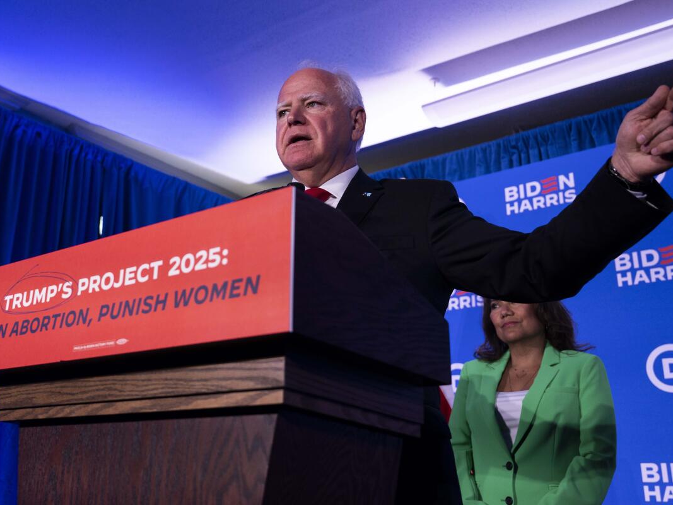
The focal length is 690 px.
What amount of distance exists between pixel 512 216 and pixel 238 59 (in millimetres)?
1871

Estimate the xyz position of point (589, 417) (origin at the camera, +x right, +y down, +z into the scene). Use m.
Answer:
(1.03, 0.67, 2.82)

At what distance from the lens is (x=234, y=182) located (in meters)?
5.87

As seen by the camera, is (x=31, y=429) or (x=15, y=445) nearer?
(x=31, y=429)

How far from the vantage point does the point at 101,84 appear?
438 centimetres

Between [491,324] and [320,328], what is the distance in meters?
2.84

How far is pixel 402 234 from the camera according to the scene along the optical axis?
1.24 m

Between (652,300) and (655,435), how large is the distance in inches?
25.7

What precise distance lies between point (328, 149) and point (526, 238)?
590mm

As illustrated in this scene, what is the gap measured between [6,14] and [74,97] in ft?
2.81

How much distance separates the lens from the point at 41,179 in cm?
455

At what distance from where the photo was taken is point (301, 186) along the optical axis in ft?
4.79

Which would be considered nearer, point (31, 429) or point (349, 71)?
point (31, 429)

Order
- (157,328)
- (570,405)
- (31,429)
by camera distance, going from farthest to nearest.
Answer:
(570,405), (31,429), (157,328)

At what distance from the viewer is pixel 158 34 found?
3.89 m

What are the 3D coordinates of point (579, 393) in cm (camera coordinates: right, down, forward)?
(102, 59, 289)

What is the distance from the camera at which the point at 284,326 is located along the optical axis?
0.65 metres

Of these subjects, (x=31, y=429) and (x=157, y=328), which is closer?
(x=157, y=328)

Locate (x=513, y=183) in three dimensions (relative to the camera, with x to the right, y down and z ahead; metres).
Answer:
(1.04, -0.41, 4.07)

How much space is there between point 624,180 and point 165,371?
0.66 m

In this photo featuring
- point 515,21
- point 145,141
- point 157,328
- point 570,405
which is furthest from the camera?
point 145,141

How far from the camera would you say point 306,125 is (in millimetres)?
1581

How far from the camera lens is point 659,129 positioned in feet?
2.96
